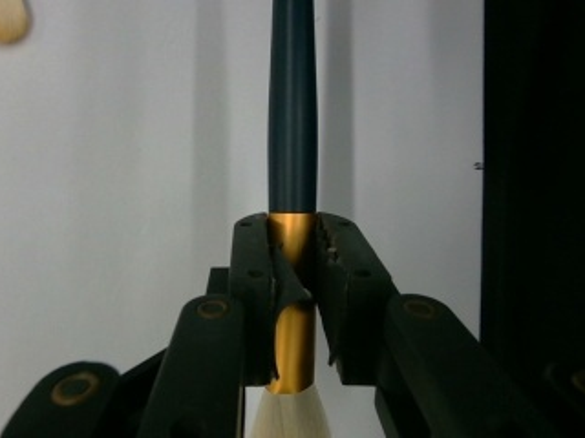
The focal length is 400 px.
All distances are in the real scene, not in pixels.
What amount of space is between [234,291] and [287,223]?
2.7cm

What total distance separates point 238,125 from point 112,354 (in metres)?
0.111

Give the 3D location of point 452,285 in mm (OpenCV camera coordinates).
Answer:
(64, 27, 164)

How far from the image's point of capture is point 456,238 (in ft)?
0.540

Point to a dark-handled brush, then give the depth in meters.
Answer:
(293, 110), 0.091 meters

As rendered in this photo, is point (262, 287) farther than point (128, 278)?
No

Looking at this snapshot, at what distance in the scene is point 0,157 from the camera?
0.162 meters

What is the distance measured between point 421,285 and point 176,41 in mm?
143

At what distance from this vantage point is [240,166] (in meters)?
0.163

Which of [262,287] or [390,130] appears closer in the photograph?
[262,287]

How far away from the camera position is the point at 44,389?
50mm

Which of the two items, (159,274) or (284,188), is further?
(159,274)

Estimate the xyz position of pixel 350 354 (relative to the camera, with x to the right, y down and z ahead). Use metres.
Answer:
(0.010, 0.025, 0.074)

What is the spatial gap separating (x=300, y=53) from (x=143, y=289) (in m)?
0.118

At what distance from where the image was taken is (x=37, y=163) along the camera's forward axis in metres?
0.163

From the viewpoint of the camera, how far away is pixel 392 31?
16.4cm

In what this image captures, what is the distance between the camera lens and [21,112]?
0.162m

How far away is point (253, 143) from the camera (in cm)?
16.4
